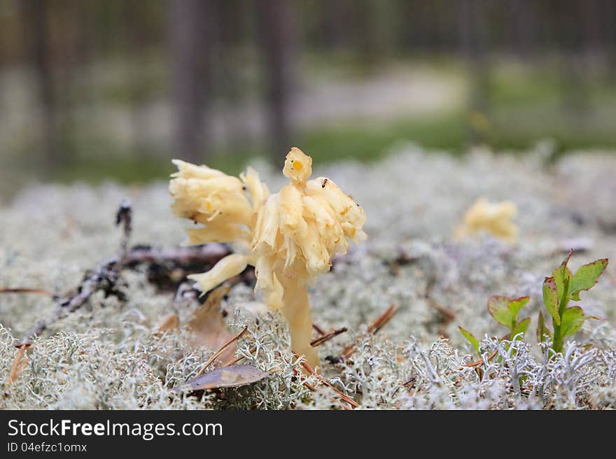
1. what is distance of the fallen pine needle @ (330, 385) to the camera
29.5 cm
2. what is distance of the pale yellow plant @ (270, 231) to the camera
29.2 cm
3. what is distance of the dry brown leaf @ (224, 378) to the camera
27.9 cm
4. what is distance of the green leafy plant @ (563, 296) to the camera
29.8 cm
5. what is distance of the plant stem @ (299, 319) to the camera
31.4 cm
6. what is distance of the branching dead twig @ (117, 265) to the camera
37.9 cm
